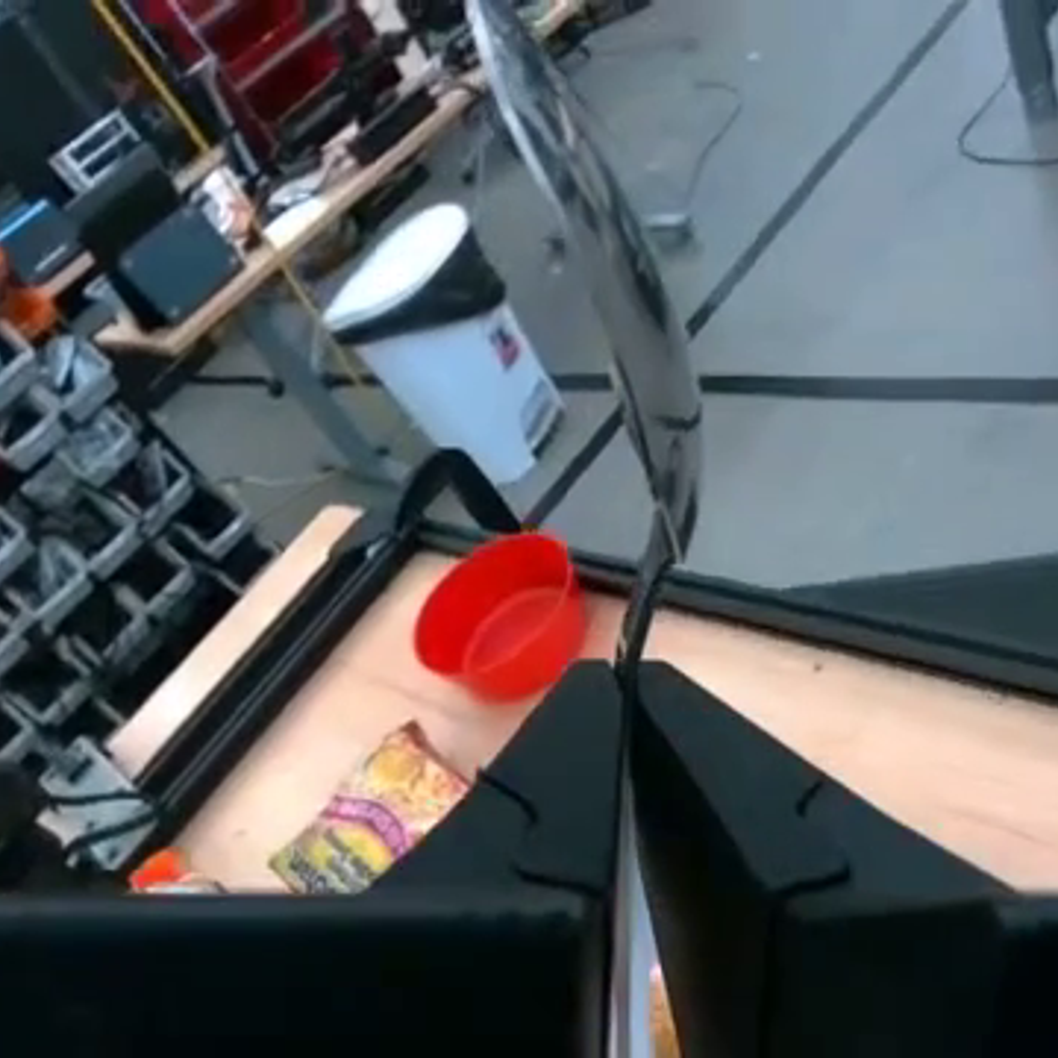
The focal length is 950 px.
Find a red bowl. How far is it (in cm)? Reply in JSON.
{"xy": [504, 612], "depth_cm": 66.3}
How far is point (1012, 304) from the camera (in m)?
1.956
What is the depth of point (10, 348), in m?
2.009
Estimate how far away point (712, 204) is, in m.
3.075
